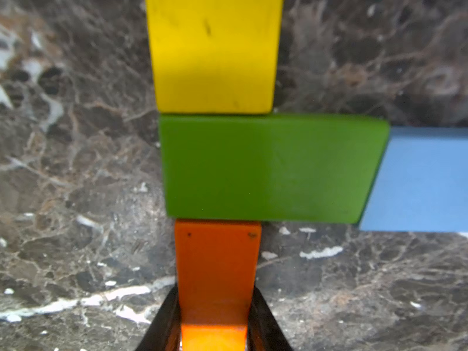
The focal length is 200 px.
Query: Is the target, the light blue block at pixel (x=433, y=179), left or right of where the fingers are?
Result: right
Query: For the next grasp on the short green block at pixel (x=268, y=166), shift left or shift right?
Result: right
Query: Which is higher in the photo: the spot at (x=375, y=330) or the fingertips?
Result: the fingertips
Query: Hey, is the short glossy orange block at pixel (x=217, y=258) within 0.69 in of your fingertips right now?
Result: nope
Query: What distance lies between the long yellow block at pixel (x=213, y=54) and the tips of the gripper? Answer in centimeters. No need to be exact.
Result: 9 cm
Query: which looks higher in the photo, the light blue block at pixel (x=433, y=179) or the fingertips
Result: the light blue block at pixel (x=433, y=179)
